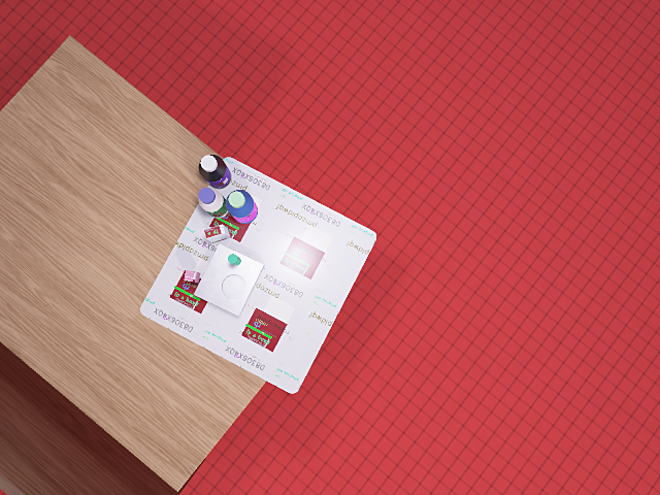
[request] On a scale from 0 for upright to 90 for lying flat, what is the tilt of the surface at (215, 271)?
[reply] 90°.
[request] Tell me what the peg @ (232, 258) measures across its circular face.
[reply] 0.02 m.
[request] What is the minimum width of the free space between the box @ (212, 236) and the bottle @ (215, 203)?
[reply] 0.03 m.
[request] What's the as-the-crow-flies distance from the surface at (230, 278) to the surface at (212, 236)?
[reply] 0.11 m.
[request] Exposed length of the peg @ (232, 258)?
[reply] 0.06 m.
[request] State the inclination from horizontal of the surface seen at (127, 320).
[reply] 0°.
